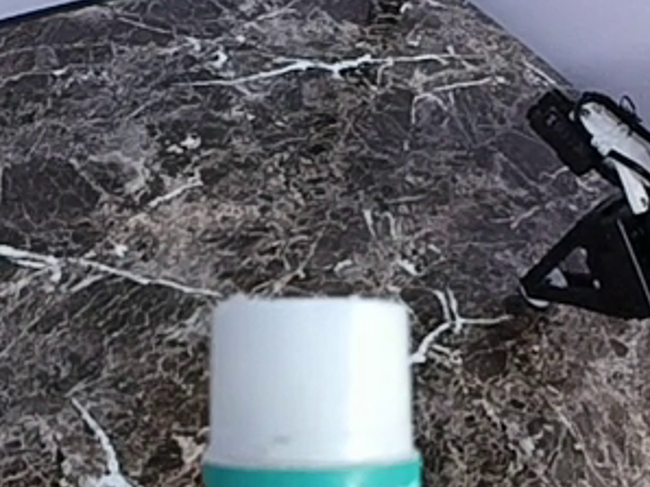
Input: Estimate depth: the spot at pixel (542, 151). Give it in inches. No need to be exact.
Output: 25 in
Input: nearer the camera? the spot at pixel (112, 53) or the spot at pixel (439, 457)
Output: the spot at pixel (439, 457)
Input: How far is it from the spot at pixel (441, 73) over to the spot at pixel (542, 151) in inches? No need to be exact.
Output: 5 in
Input: Range to the spot at pixel (384, 354) in inches? No need to be exact.
Output: 3 in
Input: From where this photo was taken, how far away is the spot at pixel (441, 73) in inches? No need to be exact.
Output: 26 in
Input: Give the depth of the spot at pixel (624, 354) relative to the camera. Give it in inches. No need to be exact.
Output: 20 in
Input: From this vantage point, how far off is the spot at pixel (356, 468) in inches? No need to be exact.
Output: 3 in
